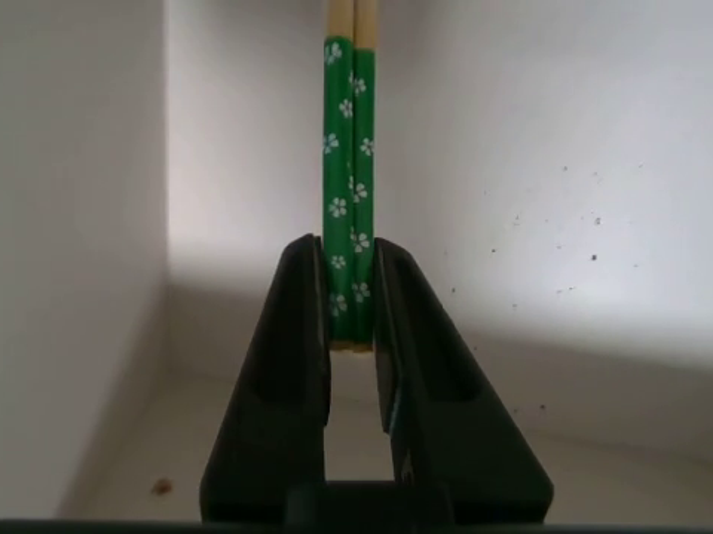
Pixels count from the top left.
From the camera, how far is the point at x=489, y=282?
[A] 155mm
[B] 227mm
B
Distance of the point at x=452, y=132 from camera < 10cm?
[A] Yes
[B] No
B
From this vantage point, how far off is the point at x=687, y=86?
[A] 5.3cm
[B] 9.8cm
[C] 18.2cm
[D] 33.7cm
C
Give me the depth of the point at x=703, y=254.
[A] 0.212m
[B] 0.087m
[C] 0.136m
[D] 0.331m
A
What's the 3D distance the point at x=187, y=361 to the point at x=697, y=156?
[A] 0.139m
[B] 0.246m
B
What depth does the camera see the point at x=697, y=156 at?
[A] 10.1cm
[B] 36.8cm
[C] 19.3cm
C
